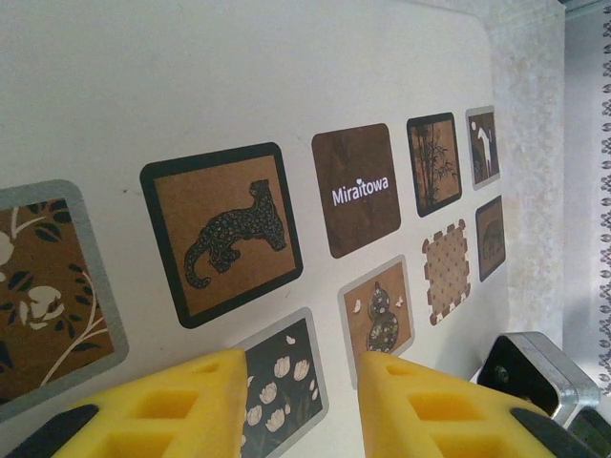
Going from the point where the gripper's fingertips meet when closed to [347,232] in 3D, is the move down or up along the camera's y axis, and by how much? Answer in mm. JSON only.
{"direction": "up", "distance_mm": 34}

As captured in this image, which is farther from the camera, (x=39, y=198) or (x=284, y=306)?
(x=284, y=306)

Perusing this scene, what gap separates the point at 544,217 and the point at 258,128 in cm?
56.0

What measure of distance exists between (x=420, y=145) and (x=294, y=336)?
96mm

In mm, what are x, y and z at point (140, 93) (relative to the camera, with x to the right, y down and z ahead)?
(-34, -30, 80)

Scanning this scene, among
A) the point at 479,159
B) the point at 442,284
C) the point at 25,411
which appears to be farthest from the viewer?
the point at 479,159

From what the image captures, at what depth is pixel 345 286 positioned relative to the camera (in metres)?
0.125

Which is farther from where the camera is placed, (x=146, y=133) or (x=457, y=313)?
(x=457, y=313)

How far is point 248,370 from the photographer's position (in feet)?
0.323

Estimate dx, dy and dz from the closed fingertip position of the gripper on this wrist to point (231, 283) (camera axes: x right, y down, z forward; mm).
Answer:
(-18, -21, 1)

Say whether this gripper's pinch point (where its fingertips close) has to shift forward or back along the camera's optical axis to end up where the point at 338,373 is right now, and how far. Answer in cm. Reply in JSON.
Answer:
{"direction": "forward", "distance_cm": 2.9}

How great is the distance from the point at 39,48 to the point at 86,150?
19mm

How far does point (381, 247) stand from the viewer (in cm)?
13.8

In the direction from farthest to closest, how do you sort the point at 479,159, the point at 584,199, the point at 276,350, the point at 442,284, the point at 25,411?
the point at 584,199, the point at 479,159, the point at 442,284, the point at 276,350, the point at 25,411

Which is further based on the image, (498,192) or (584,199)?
(584,199)

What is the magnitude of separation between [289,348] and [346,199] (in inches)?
2.00

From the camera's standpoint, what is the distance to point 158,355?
3.25 inches

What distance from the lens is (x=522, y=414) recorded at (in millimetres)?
62

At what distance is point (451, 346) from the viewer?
0.175 metres

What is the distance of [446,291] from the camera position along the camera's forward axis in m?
0.171

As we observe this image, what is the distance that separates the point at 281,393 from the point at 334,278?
0.125ft

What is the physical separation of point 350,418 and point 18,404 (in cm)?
9.7

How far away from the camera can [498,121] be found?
41.0 centimetres

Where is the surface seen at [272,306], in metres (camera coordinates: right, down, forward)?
(-0.007, 0.021, 0.104)

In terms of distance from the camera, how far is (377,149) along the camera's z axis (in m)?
0.136

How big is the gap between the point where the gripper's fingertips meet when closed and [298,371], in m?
0.019

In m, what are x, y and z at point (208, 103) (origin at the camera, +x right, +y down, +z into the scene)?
(-0.022, -0.031, 0.090)
